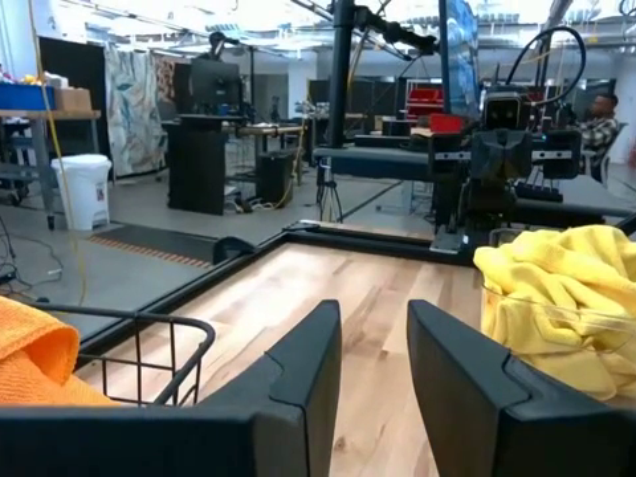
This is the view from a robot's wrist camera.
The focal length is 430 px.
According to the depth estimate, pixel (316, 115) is 17 feet from the camera.
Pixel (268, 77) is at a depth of 17 feet.
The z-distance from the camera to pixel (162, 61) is 18 feet.
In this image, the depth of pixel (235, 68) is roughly 15 feet.
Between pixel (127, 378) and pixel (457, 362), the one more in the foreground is pixel (457, 362).
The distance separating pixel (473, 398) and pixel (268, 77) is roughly 18 feet.
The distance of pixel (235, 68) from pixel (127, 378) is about 15 feet.
